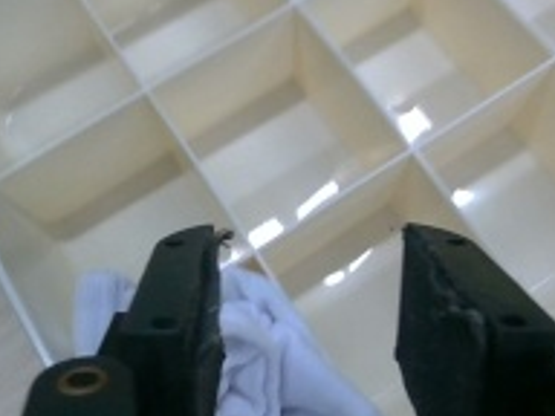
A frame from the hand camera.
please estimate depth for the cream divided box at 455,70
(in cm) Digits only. 25
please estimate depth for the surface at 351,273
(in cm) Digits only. 23
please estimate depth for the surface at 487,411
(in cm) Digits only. 7
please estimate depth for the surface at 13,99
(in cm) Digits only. 25
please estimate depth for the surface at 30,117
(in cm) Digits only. 25
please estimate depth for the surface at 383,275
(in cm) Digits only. 23
